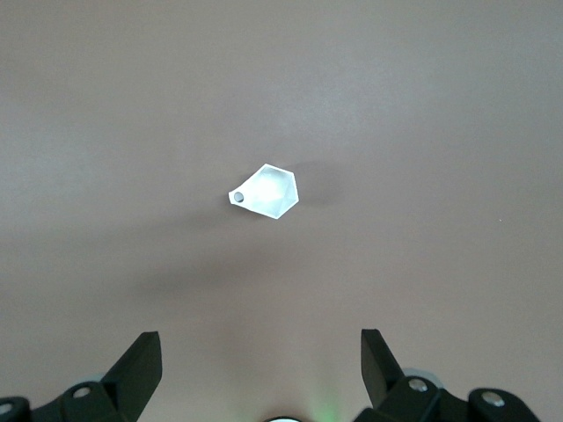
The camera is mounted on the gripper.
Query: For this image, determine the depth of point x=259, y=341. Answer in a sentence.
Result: In camera coordinates, point x=259, y=341 has a depth of 67.6 cm.
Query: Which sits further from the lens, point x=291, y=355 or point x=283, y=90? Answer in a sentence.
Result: Ranking point x=283, y=90 and point x=291, y=355 by depth, the farther comes out as point x=291, y=355.
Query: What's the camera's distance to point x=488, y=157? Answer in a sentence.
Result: Point x=488, y=157 sits 60.4 cm from the camera.
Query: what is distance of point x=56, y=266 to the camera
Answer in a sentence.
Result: The depth of point x=56, y=266 is 65.1 cm.
